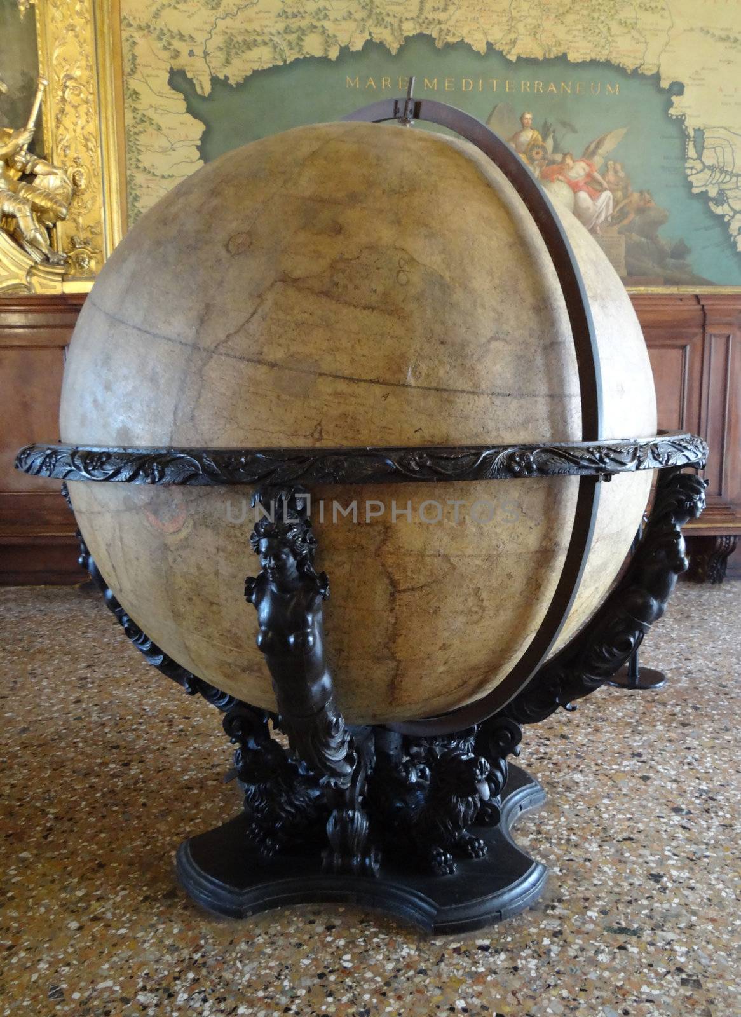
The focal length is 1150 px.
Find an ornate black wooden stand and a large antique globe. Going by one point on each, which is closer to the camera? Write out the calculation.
Ornate black wooden stand: at (431, 767), depth: about 334.5 cm
Large antique globe: at (354, 363), depth: about 254.1 cm
Depths: 254.1 < 334.5
Closer to the camera: large antique globe
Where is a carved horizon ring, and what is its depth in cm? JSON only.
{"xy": [361, 462], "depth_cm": 249.8}
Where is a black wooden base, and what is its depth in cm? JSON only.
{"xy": [393, 887], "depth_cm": 309.5}
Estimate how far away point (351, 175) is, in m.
2.70
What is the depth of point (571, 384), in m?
2.68
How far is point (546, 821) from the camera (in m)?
3.57
